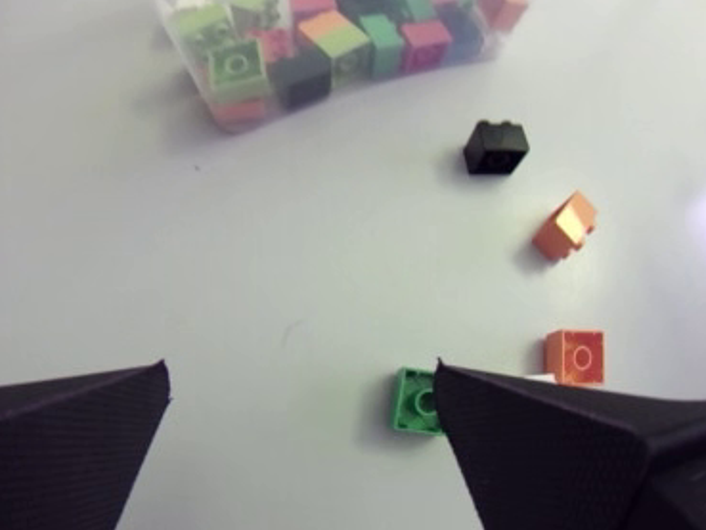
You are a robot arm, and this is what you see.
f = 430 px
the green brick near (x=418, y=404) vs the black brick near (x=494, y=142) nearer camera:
the green brick
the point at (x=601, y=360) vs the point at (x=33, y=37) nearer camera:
the point at (x=601, y=360)
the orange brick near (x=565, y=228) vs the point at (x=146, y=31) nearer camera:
the orange brick near (x=565, y=228)
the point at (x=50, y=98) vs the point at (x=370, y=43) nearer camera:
the point at (x=370, y=43)
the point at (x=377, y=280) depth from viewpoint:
243 mm
